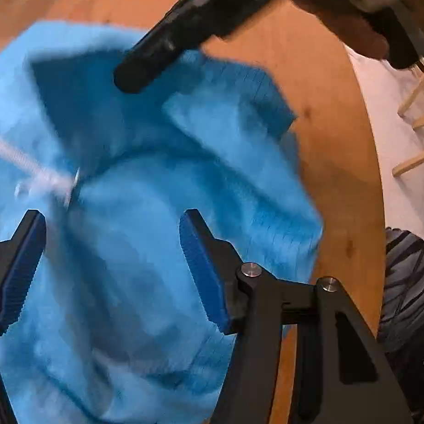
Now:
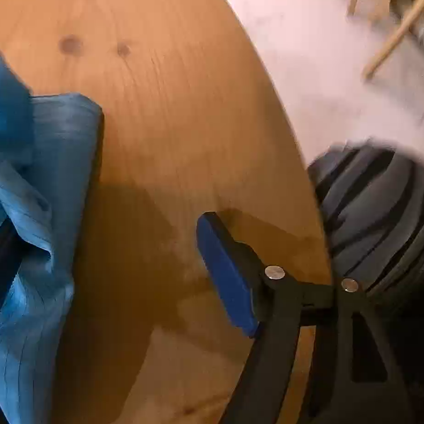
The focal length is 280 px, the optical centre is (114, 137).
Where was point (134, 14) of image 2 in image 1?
[313, 69]
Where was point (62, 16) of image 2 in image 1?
[252, 39]
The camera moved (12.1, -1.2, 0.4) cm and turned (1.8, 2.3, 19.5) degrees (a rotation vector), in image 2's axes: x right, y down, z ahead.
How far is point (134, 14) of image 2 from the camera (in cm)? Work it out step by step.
Match in image 1: (313, 69)
Lens distortion: too large to triangulate
Depth ≈ 20.0 cm
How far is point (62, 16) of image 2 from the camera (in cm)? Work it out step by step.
Match in image 1: (252, 39)
Lens distortion: too large to triangulate
Depth ≈ 21.7 cm
